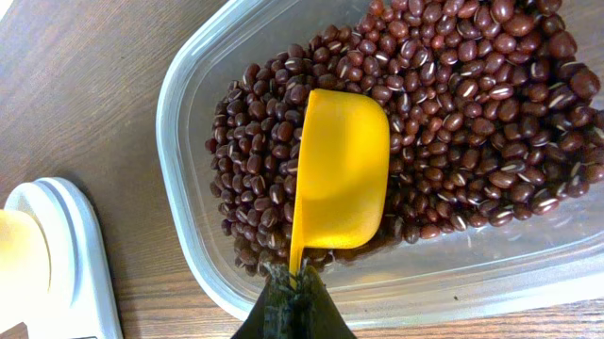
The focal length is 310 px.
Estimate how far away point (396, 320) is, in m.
0.085
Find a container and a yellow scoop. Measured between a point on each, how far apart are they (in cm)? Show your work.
Container: at (439, 292), depth: about 8.0 cm
Yellow scoop: at (344, 147), depth: about 10.5 cm
Difference in the image plane: about 4.5 cm
Depth difference = 10.5 - 8.0 = 2.5 cm
Straight-line distance = sqrt(difference in the image plane^2 + depth difference^2) = sqrt(4.5^2 + 2.5^2) = 5.1 cm
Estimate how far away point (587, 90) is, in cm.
8.8
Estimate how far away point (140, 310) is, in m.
0.266
